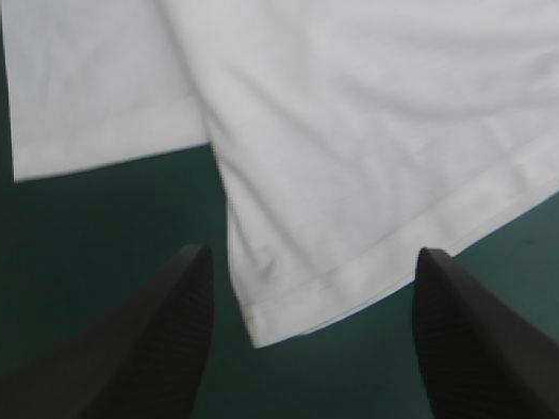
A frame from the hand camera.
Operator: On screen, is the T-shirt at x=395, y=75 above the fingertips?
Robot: Yes.
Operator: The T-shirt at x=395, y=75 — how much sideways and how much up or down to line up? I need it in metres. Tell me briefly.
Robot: Translate 0.044 m to the right and 0.011 m up.
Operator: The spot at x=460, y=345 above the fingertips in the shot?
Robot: No.
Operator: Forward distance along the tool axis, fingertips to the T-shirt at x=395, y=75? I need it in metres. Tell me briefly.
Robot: 0.165 m more.
